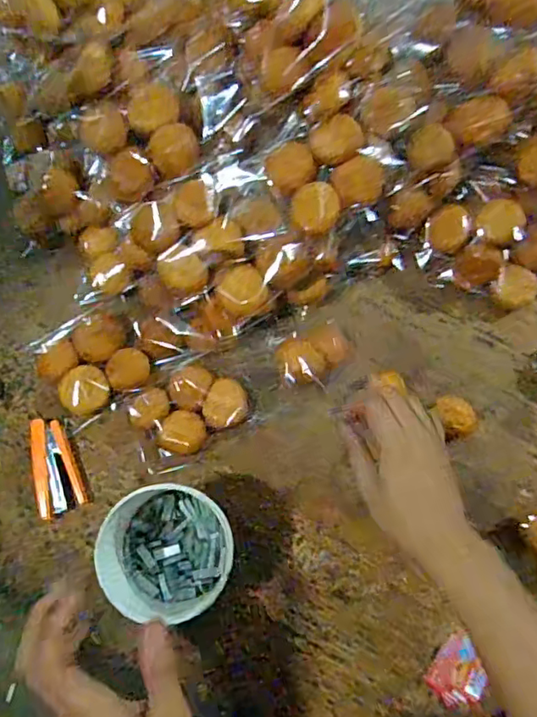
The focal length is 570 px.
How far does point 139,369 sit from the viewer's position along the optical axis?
1.984 feet

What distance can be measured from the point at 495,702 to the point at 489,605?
0.088 meters

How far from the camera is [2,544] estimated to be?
1.885 ft

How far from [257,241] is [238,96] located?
0.464 ft

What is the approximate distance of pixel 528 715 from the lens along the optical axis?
55.8 centimetres

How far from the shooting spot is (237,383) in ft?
2.001

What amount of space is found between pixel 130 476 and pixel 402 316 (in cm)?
34.8

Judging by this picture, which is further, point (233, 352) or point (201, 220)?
point (233, 352)

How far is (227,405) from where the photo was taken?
0.603m

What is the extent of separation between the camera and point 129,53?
59.5cm

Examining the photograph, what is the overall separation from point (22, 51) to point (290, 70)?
337 mm

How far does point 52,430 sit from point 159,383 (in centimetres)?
12.0

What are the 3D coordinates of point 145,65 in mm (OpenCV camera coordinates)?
(-128, -304, 594)

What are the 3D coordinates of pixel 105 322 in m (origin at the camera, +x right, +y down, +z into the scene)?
(-0.177, -0.039, 0.621)

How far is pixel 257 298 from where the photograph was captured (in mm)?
581

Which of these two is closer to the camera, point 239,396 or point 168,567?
point 168,567

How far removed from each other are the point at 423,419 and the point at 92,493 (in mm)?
366

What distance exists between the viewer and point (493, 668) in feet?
1.892

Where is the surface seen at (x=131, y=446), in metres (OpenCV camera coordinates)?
(-0.143, 0.092, 0.597)

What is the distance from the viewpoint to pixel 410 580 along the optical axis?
592 millimetres
